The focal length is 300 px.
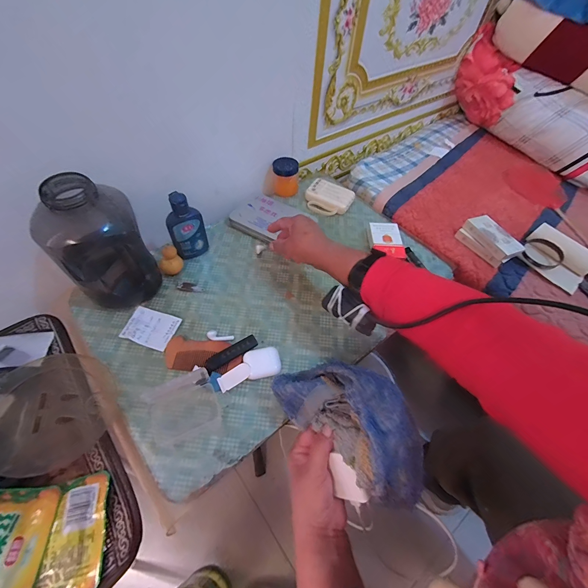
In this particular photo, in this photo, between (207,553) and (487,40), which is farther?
(487,40)

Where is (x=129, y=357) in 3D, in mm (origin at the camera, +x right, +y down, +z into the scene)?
(-246, 94, 450)

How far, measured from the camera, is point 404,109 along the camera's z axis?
0.820 metres

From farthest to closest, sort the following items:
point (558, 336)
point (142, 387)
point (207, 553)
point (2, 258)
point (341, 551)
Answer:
point (207, 553), point (2, 258), point (142, 387), point (341, 551), point (558, 336)

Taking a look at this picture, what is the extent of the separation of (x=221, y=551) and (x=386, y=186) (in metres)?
0.946

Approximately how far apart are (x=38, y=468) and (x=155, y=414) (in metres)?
0.130

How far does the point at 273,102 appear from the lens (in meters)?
0.607

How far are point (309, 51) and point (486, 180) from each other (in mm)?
531

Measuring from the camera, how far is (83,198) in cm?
35.8

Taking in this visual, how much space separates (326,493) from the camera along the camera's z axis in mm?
321

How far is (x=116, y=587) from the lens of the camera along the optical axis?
0.644 metres

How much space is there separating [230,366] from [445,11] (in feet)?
2.898

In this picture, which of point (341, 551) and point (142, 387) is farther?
point (142, 387)

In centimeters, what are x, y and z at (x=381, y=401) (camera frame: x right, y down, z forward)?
(9.1, 11.2, 31.4)

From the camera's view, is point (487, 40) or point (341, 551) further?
point (487, 40)

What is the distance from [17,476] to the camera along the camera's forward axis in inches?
13.23

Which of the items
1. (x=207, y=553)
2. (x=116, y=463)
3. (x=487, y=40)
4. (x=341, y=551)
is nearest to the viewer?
(x=341, y=551)

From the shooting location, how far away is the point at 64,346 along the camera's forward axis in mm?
441

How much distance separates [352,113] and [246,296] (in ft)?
1.693

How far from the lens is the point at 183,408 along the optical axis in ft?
1.359

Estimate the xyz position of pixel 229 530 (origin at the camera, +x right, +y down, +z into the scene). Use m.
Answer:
(-0.155, 0.570, 0.722)

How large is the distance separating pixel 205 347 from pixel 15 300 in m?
0.343

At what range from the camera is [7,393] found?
0.383 metres
